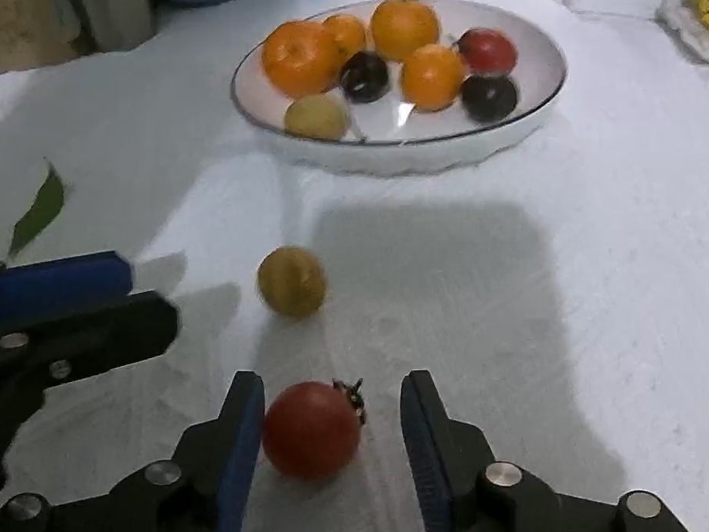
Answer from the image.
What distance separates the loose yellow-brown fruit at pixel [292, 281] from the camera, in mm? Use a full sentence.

In camera coordinates, the loose yellow-brown fruit at pixel [292, 281] has a depth of 162 mm.

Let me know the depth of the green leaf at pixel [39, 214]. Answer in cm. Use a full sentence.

The green leaf at pixel [39, 214] has a depth from the camera of 24.0 cm.

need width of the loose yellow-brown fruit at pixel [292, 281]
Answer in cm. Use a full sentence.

The loose yellow-brown fruit at pixel [292, 281] is roughly 2.4 cm across.

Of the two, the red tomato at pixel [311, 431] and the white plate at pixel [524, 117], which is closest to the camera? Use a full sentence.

Between the red tomato at pixel [311, 431] and the white plate at pixel [524, 117], the one that comes first in depth is the red tomato.

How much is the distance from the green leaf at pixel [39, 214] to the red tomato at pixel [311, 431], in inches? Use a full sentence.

The distance separating the green leaf at pixel [39, 214] and the red tomato at pixel [311, 431] is roughly 8.6 in.

